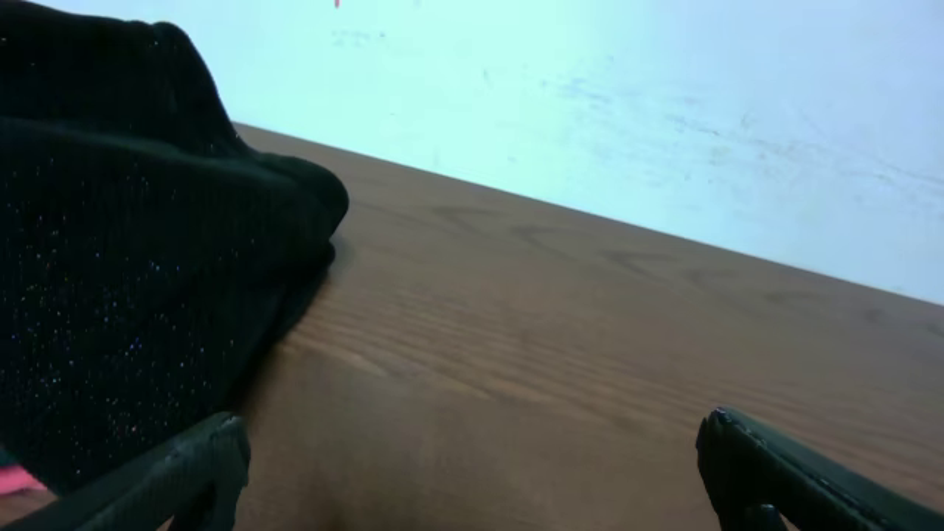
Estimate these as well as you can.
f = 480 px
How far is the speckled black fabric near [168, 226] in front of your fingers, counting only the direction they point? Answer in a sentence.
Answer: Counting only the direction the gripper points, the speckled black fabric near [168, 226] is ahead of the jaw tips by 134 mm.
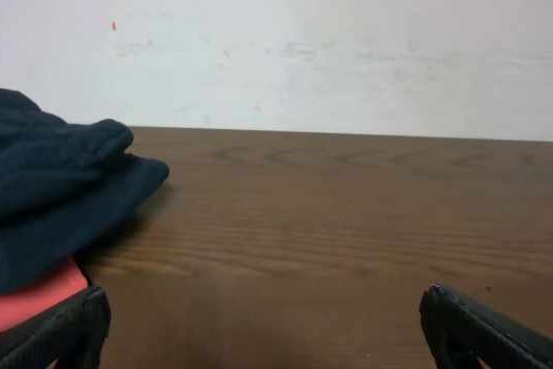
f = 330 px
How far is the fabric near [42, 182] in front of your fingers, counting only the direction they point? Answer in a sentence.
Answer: Counting only the direction the gripper points, the fabric near [42, 182] is ahead of the jaw tips by 155 mm.
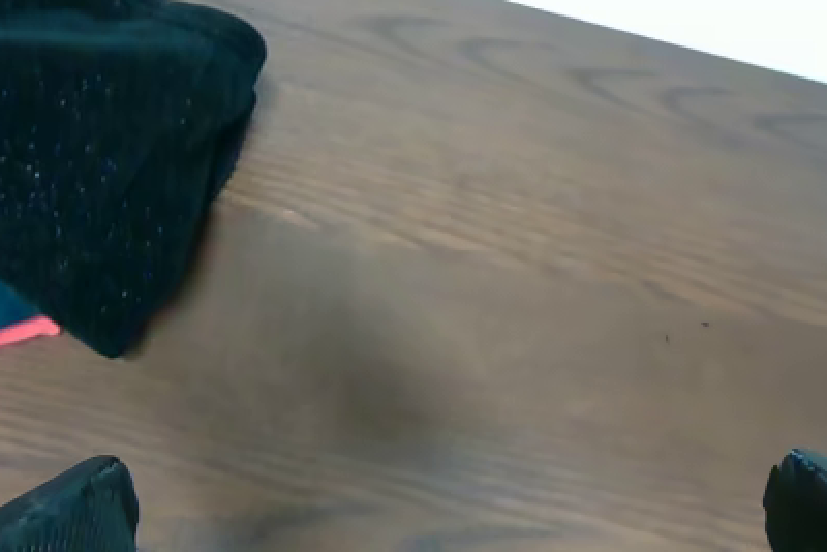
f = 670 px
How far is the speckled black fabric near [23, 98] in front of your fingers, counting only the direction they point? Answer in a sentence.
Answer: Counting only the direction the gripper points, the speckled black fabric near [23, 98] is ahead of the jaw tips by 246 mm.
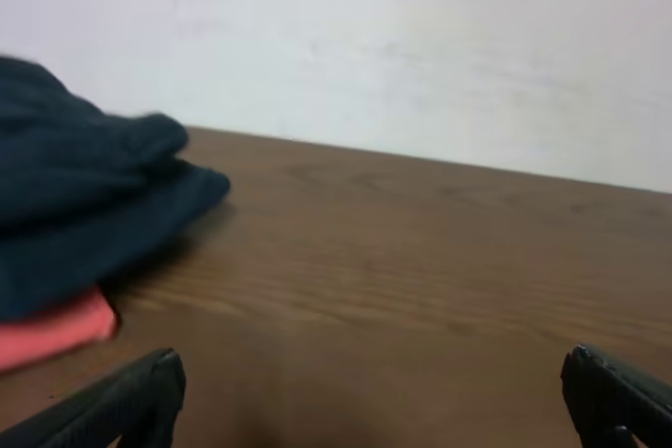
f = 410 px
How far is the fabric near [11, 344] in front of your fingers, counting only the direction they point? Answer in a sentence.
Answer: Counting only the direction the gripper points, the fabric near [11, 344] is ahead of the jaw tips by 106 mm.
